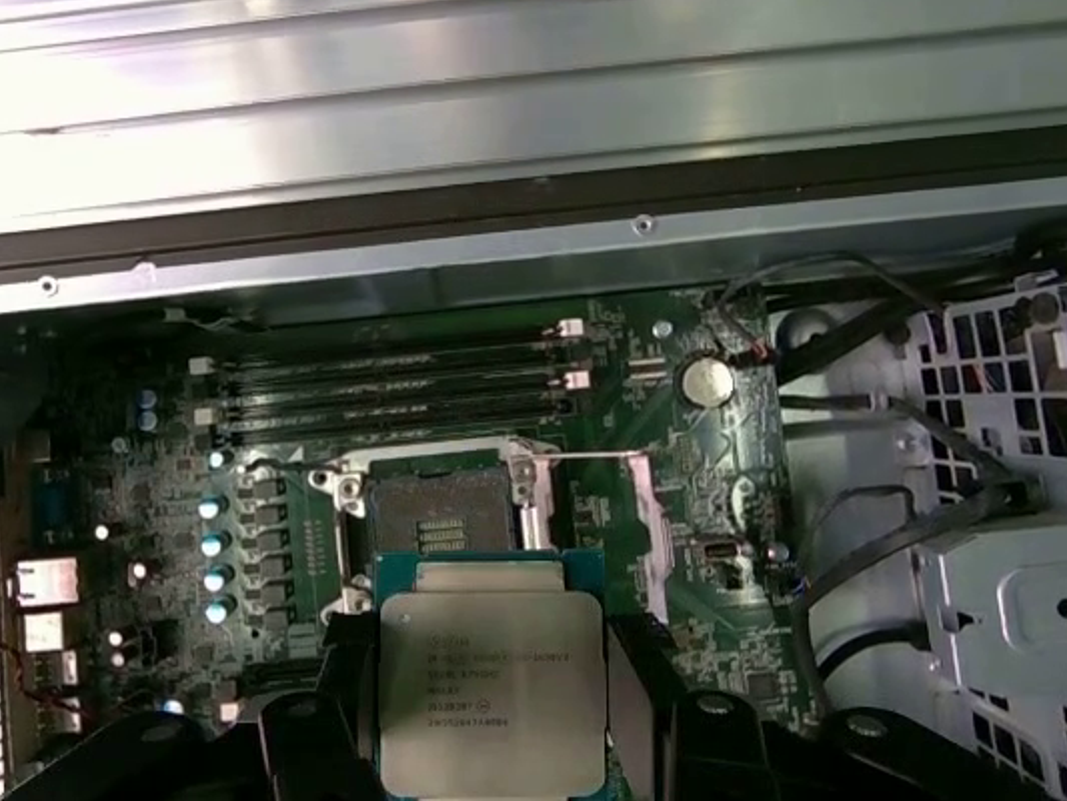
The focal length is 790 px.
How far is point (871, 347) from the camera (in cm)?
34.2
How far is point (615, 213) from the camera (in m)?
0.182
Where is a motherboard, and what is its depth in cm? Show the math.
Location: (233, 481)
Opposite edges: (35, 510), (789, 510)
Apparent size = 789 − 35 = 754 px
Actual size ≈ 30.4 cm
Distance from the camera = focal length × actual size / apparent size = 790 × 30.4 / 754 = 31.9 cm
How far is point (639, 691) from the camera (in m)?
0.120
